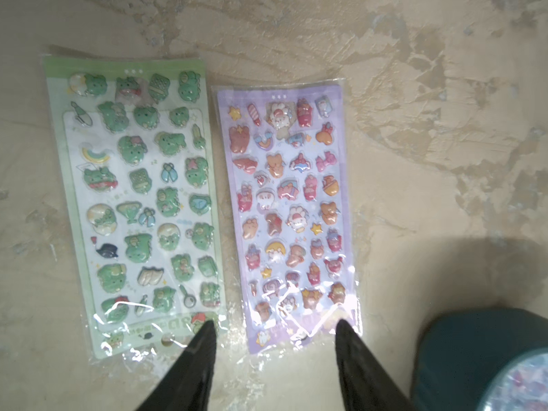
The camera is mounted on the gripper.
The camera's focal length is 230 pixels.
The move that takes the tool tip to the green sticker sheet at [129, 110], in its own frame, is 98 millimeters left, 68 millimeters up and 100 millimeters forward.
